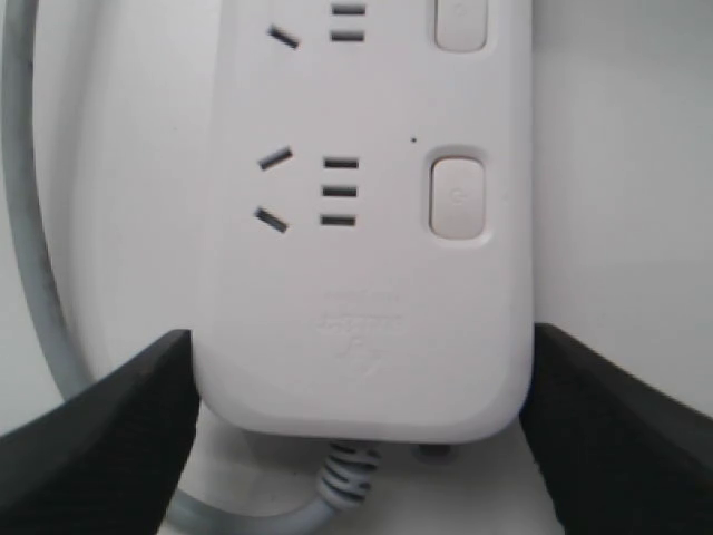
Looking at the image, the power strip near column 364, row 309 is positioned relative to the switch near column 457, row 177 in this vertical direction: down.
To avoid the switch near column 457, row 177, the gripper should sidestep left.
